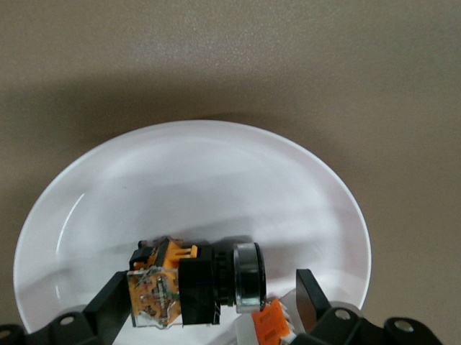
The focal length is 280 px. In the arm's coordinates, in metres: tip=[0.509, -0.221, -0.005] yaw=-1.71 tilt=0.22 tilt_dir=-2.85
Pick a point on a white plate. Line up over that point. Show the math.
White plate: pixel (189, 180)
Going straight down, the gripper lands at: (213, 274)
Offset right in the picture ≈ -0.010 m
Offset up in the picture ≈ 0.059 m
Picture right, in the arm's axes = (cos(yaw), sin(yaw)) = (cos(-1.71), sin(-1.71)) = (-0.139, -0.990)
Picture up, in the arm's axes = (-sin(yaw), cos(yaw)) = (0.990, -0.139)
Move = offset right * picture right + offset up * picture up = -0.010 * (-0.139, -0.990) + 0.059 * (0.990, -0.139) = (0.060, 0.002) m
New position = tip + move = (0.509, -0.221) + (0.060, 0.002) = (0.569, -0.219) m
Distance to move = sqrt(0.060^2 + 0.002^2) = 0.060 m
Lined up to begin with (within 0.02 m)? 0.060 >= 0.02, so no
